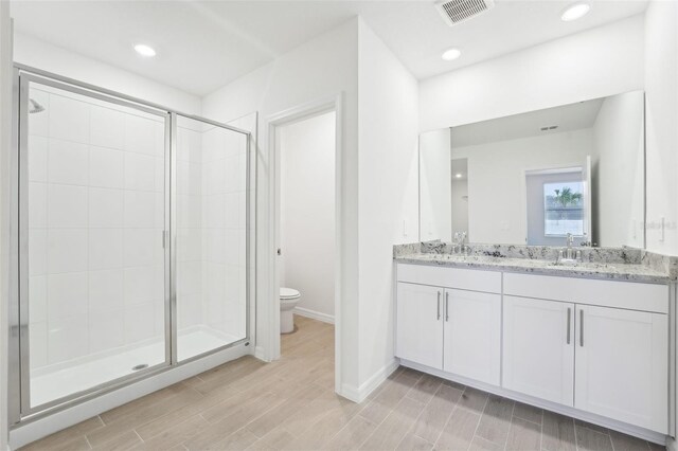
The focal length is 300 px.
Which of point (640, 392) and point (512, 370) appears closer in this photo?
point (640, 392)

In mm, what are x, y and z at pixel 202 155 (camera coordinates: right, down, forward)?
(-1373, -710, 3064)

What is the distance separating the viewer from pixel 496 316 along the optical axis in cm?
202

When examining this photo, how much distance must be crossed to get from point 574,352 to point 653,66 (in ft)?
5.80

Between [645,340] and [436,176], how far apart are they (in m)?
1.77

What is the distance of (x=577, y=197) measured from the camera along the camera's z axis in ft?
7.36

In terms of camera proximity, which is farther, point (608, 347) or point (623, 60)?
point (623, 60)

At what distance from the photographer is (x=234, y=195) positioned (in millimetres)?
2910

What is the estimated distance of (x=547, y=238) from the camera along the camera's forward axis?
7.66 ft

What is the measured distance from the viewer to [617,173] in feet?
6.84

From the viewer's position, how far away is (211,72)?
2.83m

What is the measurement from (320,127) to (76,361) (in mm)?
3189

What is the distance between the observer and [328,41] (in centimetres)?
220

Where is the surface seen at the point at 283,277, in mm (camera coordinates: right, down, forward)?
(-741, 698, 4047)

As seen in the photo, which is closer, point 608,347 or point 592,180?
point 608,347

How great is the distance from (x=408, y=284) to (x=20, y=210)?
2.45 m

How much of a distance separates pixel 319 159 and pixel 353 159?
170cm

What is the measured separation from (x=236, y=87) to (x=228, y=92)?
153mm

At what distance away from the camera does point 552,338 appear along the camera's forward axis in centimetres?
184

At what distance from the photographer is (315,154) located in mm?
3744

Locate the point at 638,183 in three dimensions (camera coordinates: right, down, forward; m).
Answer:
(1.94, -0.27, 1.97)
